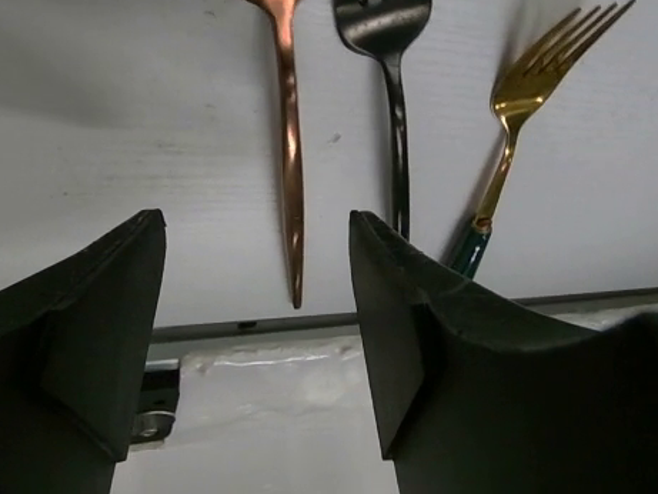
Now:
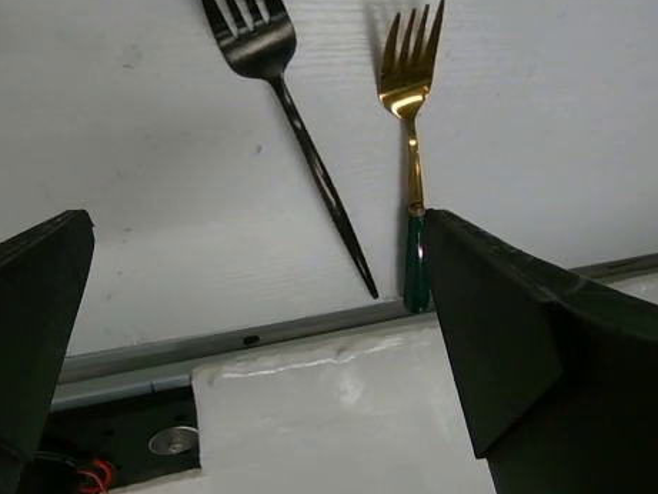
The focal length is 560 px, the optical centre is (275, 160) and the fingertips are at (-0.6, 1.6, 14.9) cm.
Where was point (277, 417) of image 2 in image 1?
[259, 404]
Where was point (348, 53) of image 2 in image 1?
[480, 42]
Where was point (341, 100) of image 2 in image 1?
[450, 96]
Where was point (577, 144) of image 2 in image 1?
out of view
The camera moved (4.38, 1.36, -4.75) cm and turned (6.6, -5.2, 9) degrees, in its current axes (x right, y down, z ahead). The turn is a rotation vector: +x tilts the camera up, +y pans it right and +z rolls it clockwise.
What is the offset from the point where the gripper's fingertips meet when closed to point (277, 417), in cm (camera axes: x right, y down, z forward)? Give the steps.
Match in image 1: (259, 404)
Lens distortion: small
Without the rotation = (259, 404) rotated by (-6.6, 5.2, -9) degrees = (357, 482)
Parallax in x = 357 - 277 = 80 px
Pixels from centre = 357 - 275 = 82 px
Depth = (focal length * move right - pixels from centre * move ahead) / parallax = (560 * 4.38 - 82 * (-4.75)) / 80 = (2452.8 - (-389.5)) / 80 = 2842.3 / 80 = 35.5 cm
Right of the camera = (x - centre x) * depth / focal length = (277 - 275) * 35.5 / 560 = 0.1 cm
Down from the camera = (y - centre y) * depth / focal length = (417 - 160) * 35.5 / 560 = 16.3 cm
Offset = (right, down, depth) - fingertips = (0.1, 16.3, 35.5) - (-0.6, 1.6, 14.9) = (0.7, 14.7, 20.6) cm
Is that point where the fingertips would close? no
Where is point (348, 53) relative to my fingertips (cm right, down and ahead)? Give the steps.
Match in image 1: (480, 42)
Lens distortion: small
Without the rotation = (480, 42) rotated by (-6.6, 5.2, -9) degrees = (518, 70)
Parallax in x = 518 - 348 = 170 px
Pixels from centre = 518 - 275 = 243 px
Depth = (focal length * move right - pixels from centre * move ahead) / parallax = (560 * 4.38 - 243 * (-4.75)) / 170 = (2452.8 - (-1154.25)) / 170 = 3607.05 / 170 = 21.2 cm
Right of the camera = (x - centre x) * depth / focal length = (348 - 275) * 21.2 / 560 = 2.8 cm
Down from the camera = (y - centre y) * depth / focal length = (53 - 160) * 21.2 / 560 = -4.1 cm
Offset = (right, down, depth) - fingertips = (2.8, -4.1, 21.2) - (-0.6, 1.6, 14.9) = (3.4, -5.7, 6.3) cm
Is that point where the fingertips would close? no
